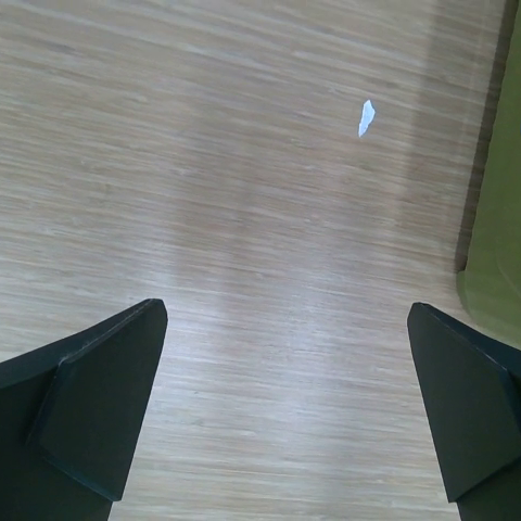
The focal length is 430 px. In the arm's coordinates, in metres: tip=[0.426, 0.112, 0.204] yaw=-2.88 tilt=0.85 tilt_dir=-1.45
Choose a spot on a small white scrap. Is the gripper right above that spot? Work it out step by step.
Small white scrap: at (368, 111)
Where the gripper would land: (250, 274)
Gap right in the picture ≈ 0.093 m
Gap up in the picture ≈ 0.130 m
Picture right, in the arm's axes = (cos(yaw), sin(yaw)) = (cos(-2.88), sin(-2.88)) = (-0.966, -0.259)
Picture up, in the arm's axes = (-sin(yaw), cos(yaw)) = (0.259, -0.966)
Move = gap right * picture right + gap up * picture up = 0.093 * (-0.966, -0.259) + 0.130 * (0.259, -0.966) = (-0.056, -0.150) m
Target = tip + move = (0.426, 0.112) + (-0.056, -0.150) = (0.370, -0.038) m
Distance to move = sqrt((-0.056)^2 + (-0.150)^2) = 0.160 m
Lined up (within 0.02 m)? 0.160 >= 0.02, so no
